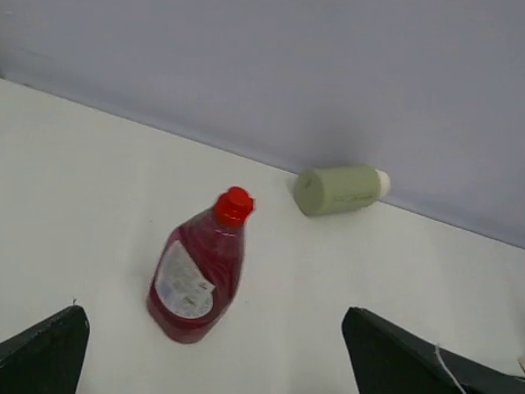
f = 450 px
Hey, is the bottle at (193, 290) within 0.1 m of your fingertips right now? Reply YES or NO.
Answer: NO
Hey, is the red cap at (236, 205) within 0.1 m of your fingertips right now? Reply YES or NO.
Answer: NO
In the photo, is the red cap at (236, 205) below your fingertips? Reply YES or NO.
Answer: NO
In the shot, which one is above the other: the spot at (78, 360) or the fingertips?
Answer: the fingertips
